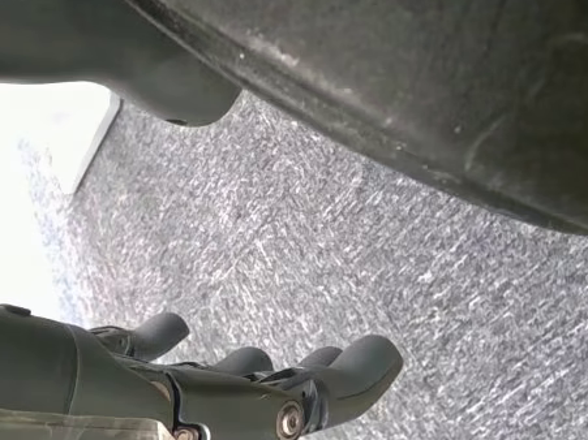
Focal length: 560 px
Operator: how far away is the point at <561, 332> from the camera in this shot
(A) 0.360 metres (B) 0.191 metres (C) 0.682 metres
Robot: C
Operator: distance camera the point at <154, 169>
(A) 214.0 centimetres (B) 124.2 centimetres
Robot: B
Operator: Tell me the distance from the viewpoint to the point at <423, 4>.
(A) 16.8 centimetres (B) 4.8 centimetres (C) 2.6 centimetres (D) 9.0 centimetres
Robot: B
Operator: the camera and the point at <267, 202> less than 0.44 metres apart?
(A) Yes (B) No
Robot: B
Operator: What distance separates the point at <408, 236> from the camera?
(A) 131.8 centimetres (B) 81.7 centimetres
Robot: B
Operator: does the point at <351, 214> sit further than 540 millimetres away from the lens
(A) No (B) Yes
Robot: B
